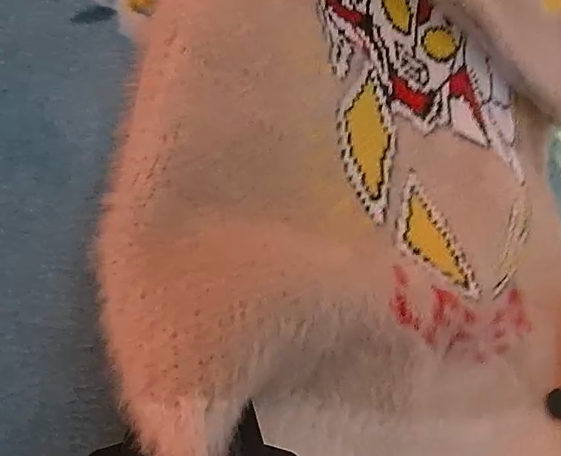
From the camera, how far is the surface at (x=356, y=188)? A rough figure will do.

19 centimeters.

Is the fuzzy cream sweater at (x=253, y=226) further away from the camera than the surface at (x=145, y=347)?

Yes.

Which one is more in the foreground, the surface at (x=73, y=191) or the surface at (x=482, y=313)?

The surface at (x=73, y=191).

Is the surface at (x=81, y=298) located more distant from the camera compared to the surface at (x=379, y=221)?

No.

